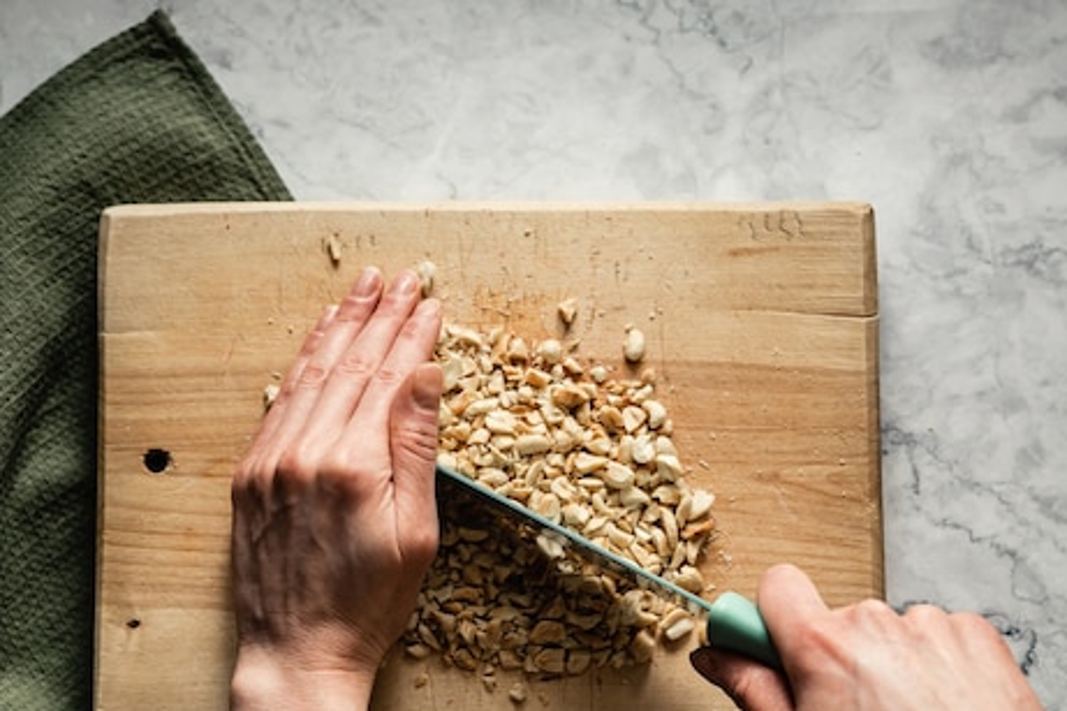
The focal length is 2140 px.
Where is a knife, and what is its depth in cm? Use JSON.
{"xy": [718, 612], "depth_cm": 91.8}
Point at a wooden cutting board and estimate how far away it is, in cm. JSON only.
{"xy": [505, 267], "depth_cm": 102.6}
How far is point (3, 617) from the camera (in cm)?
106.0
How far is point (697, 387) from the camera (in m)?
1.017
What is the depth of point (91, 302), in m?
1.068
